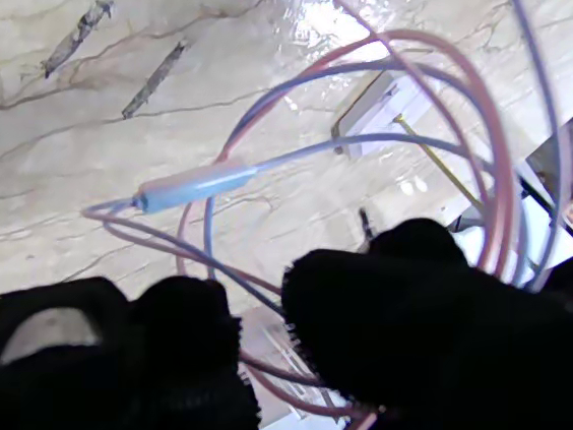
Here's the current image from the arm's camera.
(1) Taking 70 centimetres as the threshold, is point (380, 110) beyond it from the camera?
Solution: No.
